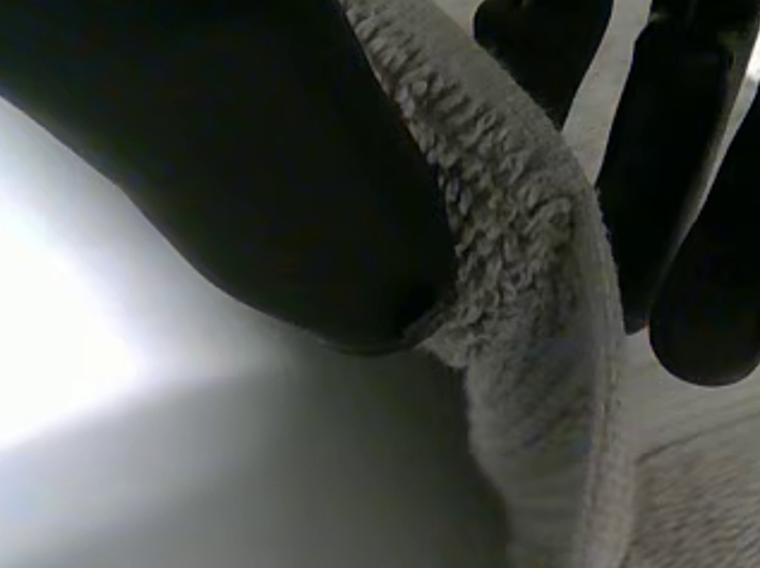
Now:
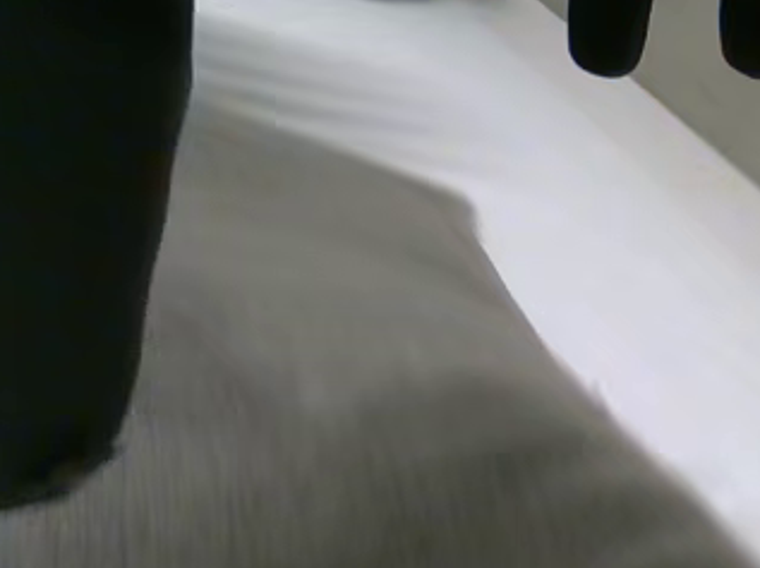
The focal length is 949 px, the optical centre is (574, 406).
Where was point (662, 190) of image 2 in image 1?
out of view
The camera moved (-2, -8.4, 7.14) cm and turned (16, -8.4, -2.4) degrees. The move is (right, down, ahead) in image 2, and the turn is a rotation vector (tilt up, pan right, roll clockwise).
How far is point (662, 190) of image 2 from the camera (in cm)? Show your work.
In image 1: out of view, so can't triangulate
Depth by eye ≈ 57.1 cm
